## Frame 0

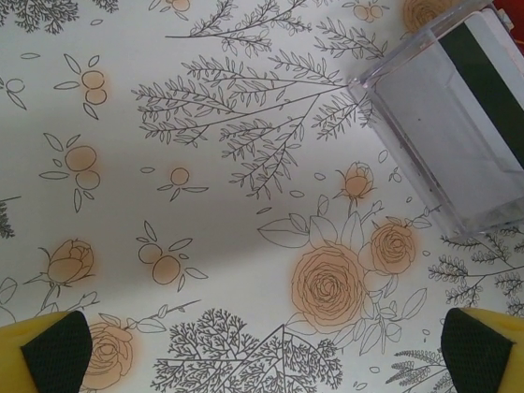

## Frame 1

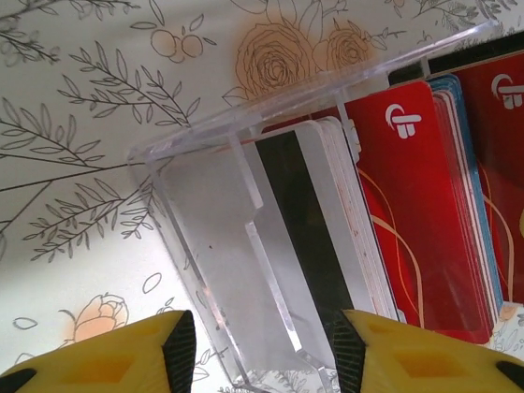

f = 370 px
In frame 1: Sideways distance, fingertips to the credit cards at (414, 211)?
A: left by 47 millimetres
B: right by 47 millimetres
B: right by 47 millimetres
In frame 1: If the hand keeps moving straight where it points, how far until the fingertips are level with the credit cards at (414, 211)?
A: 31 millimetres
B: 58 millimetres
A: 31 millimetres
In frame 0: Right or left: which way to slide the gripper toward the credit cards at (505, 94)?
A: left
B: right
B: right
